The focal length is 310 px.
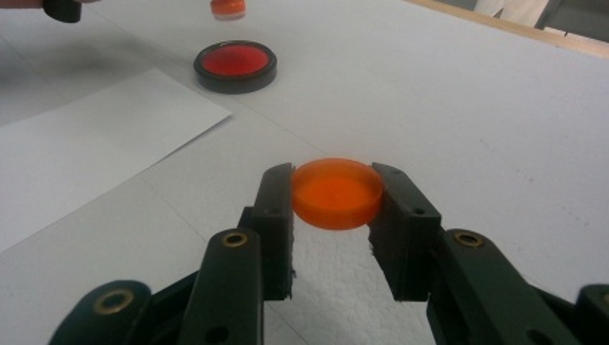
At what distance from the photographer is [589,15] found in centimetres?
123.6

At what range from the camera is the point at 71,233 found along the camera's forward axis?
6.22 inches

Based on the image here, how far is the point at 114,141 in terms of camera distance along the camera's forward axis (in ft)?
0.67

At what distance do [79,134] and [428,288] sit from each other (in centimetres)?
23.3

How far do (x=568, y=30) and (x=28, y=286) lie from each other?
179.9 cm

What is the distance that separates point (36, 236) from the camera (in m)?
0.16

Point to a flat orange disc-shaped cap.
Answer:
[335,194]

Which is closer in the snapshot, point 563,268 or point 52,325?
point 52,325

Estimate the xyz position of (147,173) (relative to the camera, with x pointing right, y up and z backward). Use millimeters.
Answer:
(-94, 0, -187)

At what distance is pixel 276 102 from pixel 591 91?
0.27 metres

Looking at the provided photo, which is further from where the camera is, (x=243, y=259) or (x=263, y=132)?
(x=263, y=132)

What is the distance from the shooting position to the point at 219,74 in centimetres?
24.6

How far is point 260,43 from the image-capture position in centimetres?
30.8

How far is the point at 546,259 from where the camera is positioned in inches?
6.08

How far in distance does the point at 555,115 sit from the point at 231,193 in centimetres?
24.9

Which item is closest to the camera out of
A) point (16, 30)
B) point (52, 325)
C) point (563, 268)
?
point (52, 325)

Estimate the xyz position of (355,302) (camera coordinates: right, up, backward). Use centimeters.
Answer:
(2.3, -5.8, -13.9)

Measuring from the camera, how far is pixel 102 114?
22.6 centimetres
